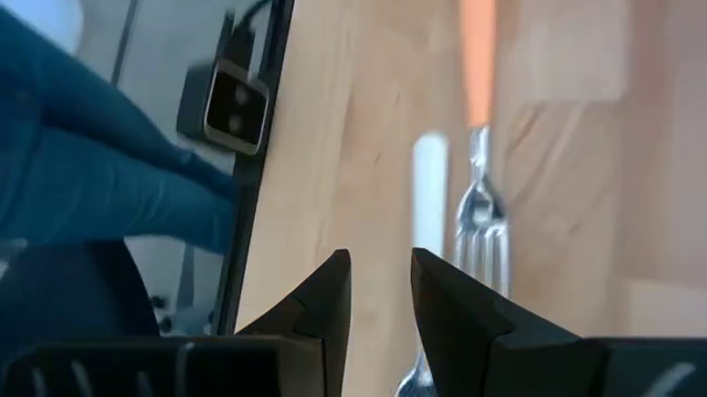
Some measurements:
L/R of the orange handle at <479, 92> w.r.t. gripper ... right
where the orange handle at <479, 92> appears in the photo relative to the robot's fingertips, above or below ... above
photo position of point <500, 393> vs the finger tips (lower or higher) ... lower
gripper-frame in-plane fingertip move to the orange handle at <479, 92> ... right 5 centimetres and up 4 centimetres
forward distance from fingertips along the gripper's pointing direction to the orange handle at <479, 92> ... 9 centimetres
